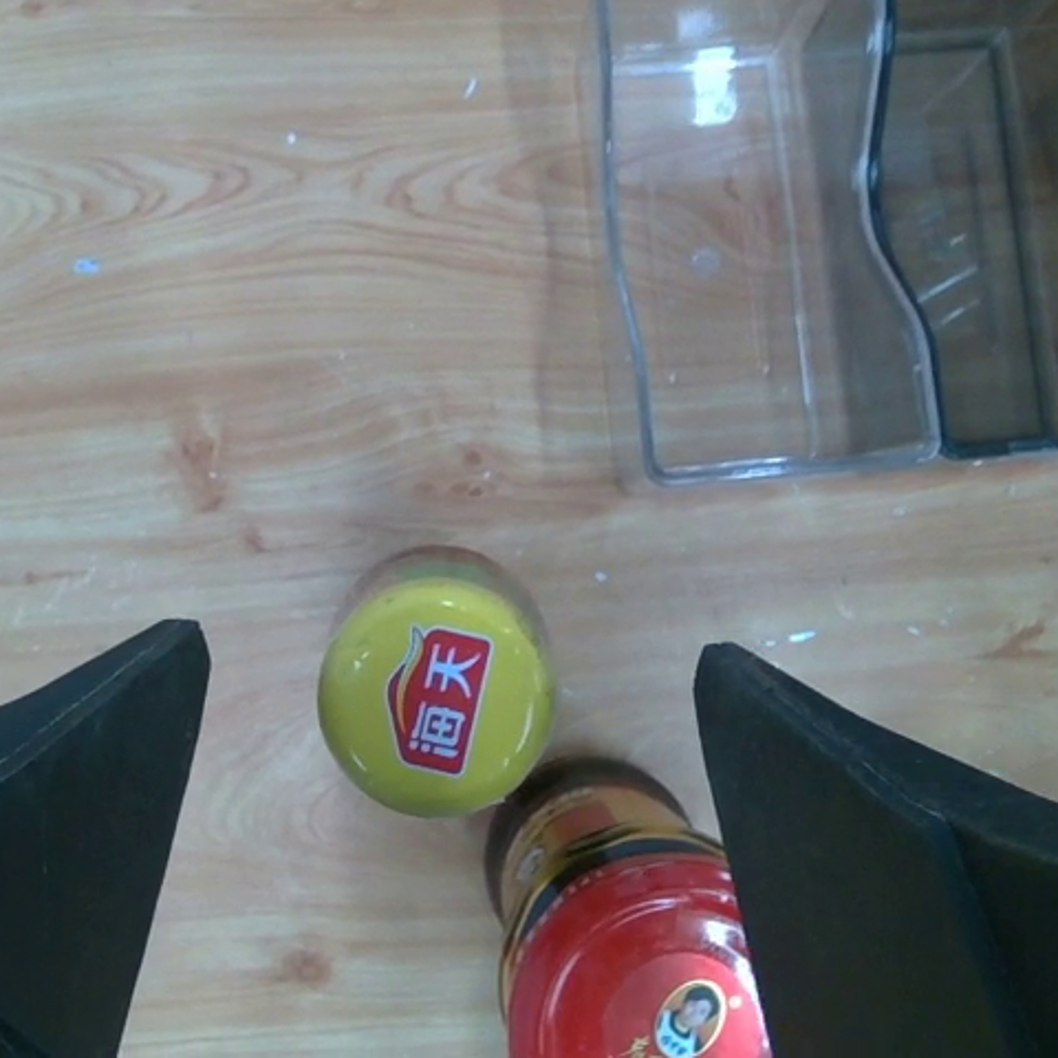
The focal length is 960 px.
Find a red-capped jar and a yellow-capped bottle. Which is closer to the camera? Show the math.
Red-capped jar: pixel (624, 970), depth ≈ 17.9 cm
Yellow-capped bottle: pixel (437, 666), depth ≈ 12.8 cm
Depths: 12.8 < 17.9
Closer: yellow-capped bottle
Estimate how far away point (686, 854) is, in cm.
18.8
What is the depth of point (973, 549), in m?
0.320
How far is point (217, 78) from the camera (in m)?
0.329
